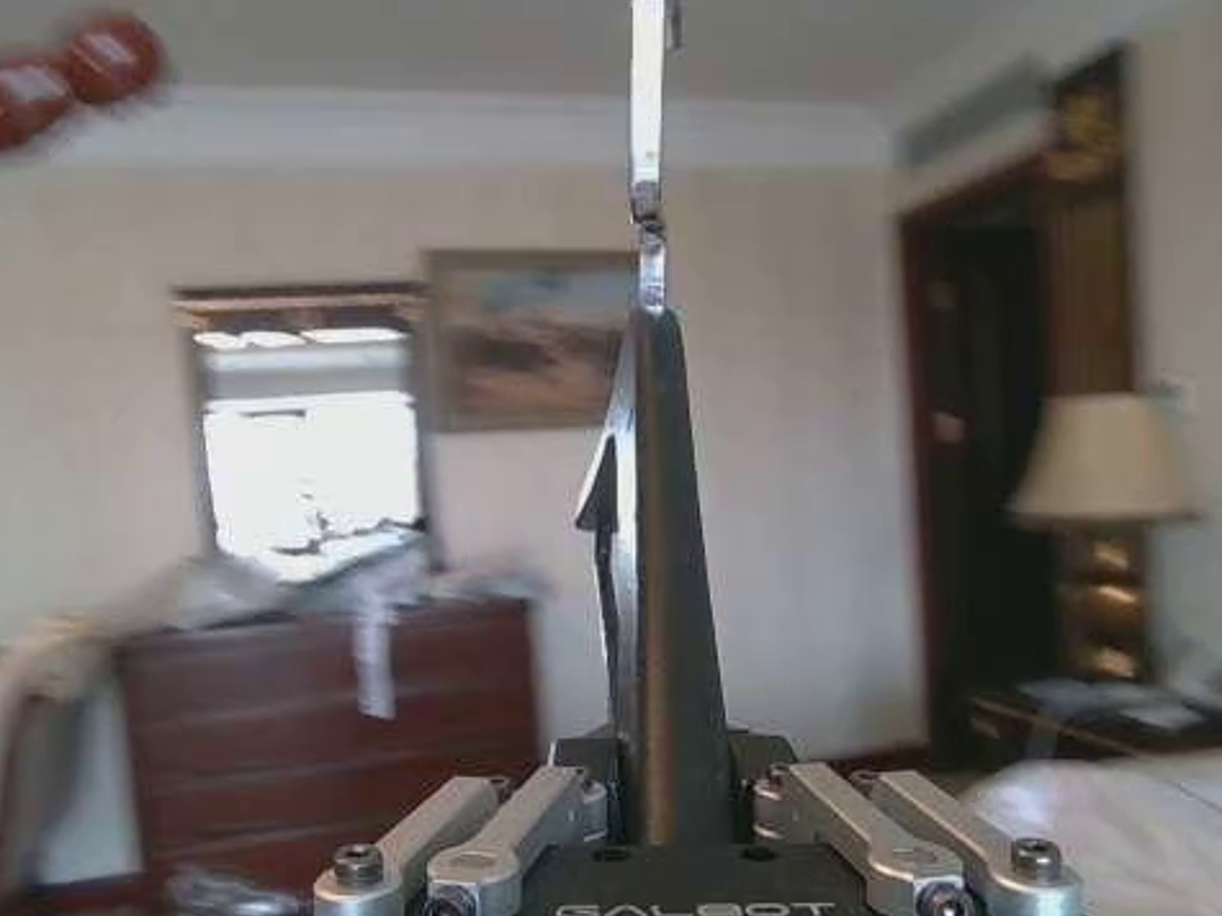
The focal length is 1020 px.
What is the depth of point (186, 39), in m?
2.806
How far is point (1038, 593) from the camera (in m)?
3.827
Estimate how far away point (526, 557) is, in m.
3.539
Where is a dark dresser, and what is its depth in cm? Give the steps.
Position in the image: (263, 770)
Opposite edges: (135, 770), (537, 731)
Size in the image = √((537 − 135)² + (770 − 731)²) = 404 px
True size ≈ 111.9 cm
Distance from the camera = focal length × true size / size in the image = 1020 × 111.9 / 404 = 282.5 cm
